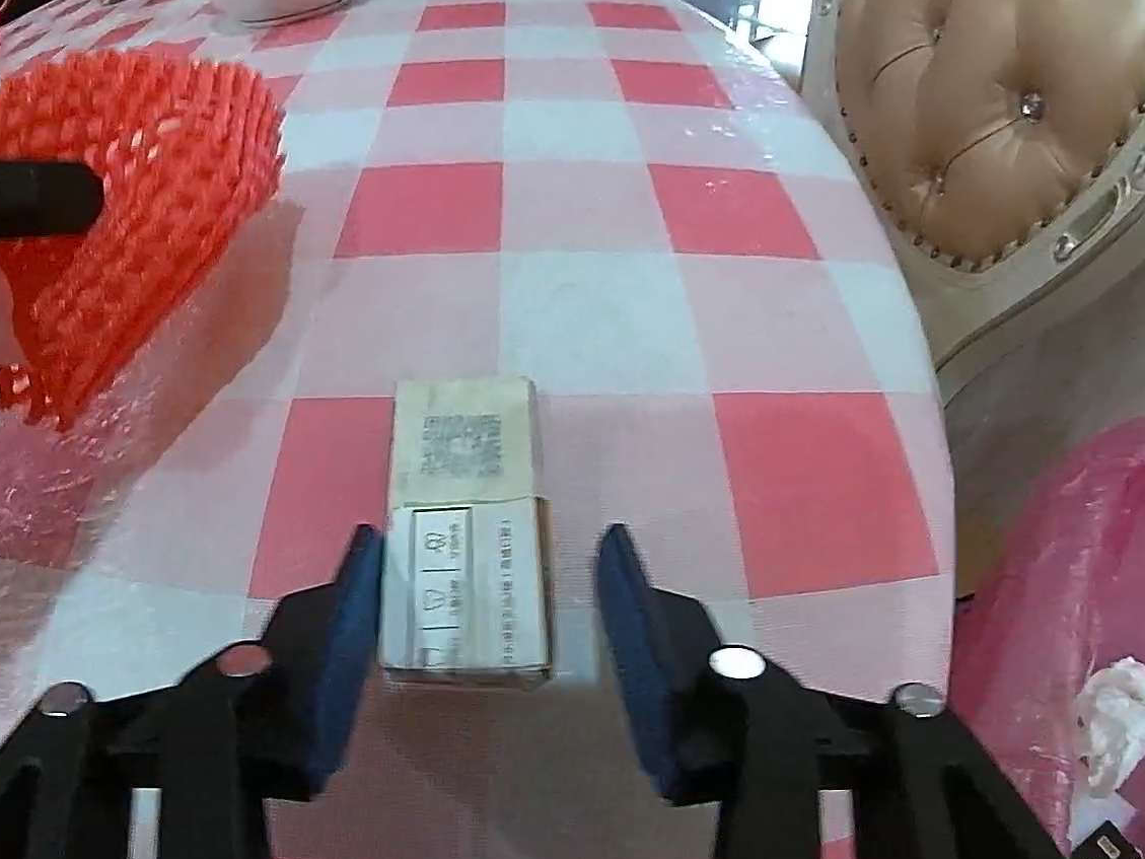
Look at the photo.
Would you mind estimating how wide the small carton at (468,538) is?
3.1 cm.
What's the range from the camera to the small carton at (468,538)?
12.0 cm.
